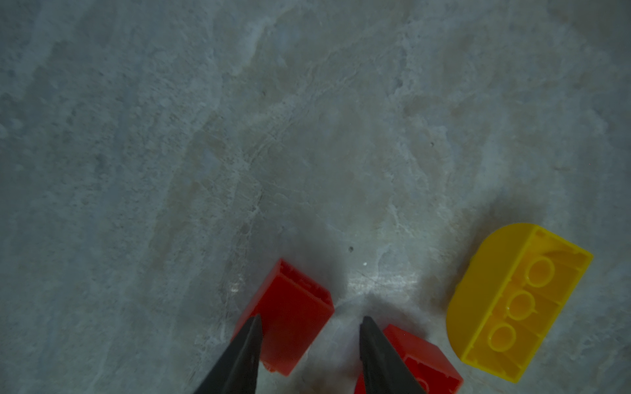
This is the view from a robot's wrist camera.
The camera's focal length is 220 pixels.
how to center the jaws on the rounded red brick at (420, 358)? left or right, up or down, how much right by 49mm and down by 13mm
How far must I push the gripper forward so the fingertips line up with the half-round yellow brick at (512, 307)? 7mm
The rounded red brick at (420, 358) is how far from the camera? 97mm
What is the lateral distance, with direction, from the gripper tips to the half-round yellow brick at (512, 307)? right by 93mm
